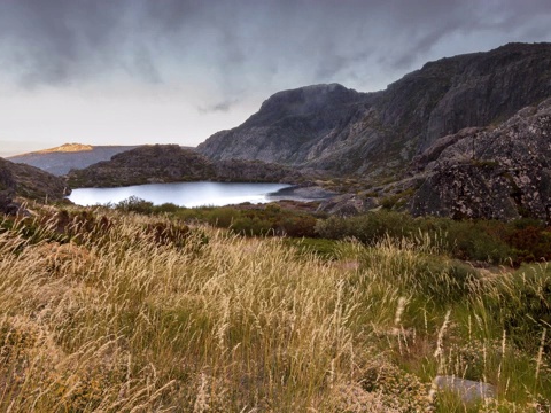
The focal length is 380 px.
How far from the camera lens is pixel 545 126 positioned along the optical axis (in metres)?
17.8

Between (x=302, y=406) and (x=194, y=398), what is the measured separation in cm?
98

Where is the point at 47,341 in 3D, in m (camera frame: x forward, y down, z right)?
(3.15, 1.08, -1.81)

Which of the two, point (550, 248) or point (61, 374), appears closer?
point (61, 374)

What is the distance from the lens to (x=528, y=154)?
1741 centimetres

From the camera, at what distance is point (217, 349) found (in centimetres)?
394

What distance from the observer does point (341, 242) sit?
587 inches

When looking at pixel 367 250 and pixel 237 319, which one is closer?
pixel 237 319

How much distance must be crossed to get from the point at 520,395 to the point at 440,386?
2.63 ft

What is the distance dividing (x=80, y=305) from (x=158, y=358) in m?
1.49

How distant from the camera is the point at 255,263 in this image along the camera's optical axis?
7711 millimetres

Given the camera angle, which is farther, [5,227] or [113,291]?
[5,227]

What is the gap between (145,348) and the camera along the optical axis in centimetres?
416

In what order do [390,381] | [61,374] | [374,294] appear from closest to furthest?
[61,374], [390,381], [374,294]

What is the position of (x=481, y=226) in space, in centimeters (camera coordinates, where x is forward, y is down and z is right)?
(1384, 76, 778)

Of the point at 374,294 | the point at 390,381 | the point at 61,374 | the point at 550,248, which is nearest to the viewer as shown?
the point at 61,374

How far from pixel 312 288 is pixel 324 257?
6.47 meters

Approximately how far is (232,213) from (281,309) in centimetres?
1845

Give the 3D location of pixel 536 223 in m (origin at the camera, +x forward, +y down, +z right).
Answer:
(14.65, 0.67, 10.52)

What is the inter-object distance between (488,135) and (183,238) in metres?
19.4

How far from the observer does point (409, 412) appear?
3.54 meters

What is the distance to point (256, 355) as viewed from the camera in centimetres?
445

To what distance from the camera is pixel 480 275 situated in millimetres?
8201
